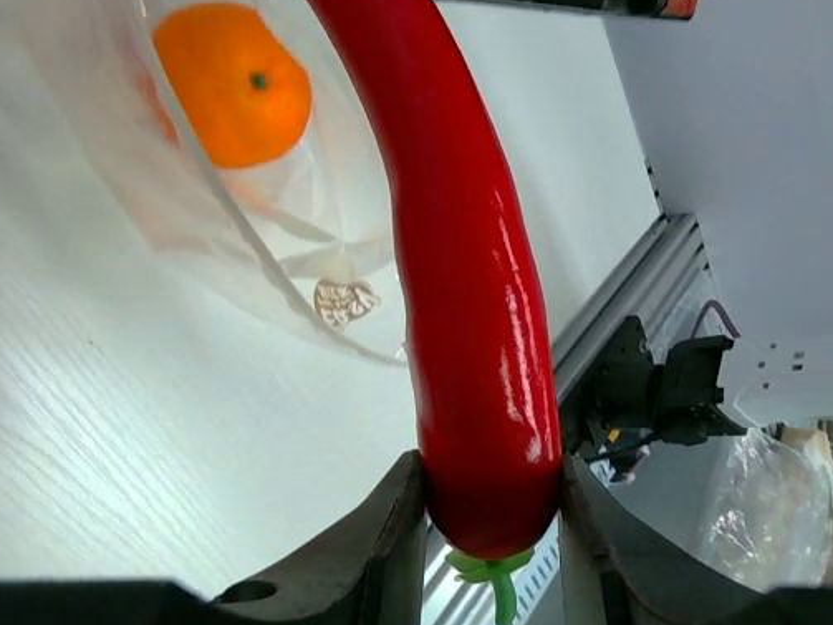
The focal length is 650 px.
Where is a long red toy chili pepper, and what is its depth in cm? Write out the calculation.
Position in the image: (479, 348)
Edges: (399, 269), (526, 237)
Apparent size = sqrt((526 - 399)^2 + (269 - 237)^2) = 131 px
Actual size ≈ 2.5 cm
Depth = focal length * actual size / apparent size = 650 * 2.5 / 131 = 12.4 cm
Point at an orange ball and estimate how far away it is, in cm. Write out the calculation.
Position in the image: (244, 92)
Edges: (183, 106), (288, 53)
Apparent size = sqrt((288 - 183)^2 + (106 - 53)^2) = 118 px
Actual size ≈ 5.7 cm
Depth = focal length * actual size / apparent size = 650 * 5.7 / 118 = 31.4 cm
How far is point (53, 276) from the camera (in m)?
0.295
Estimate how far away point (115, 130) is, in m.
0.314
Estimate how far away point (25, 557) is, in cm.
28.8
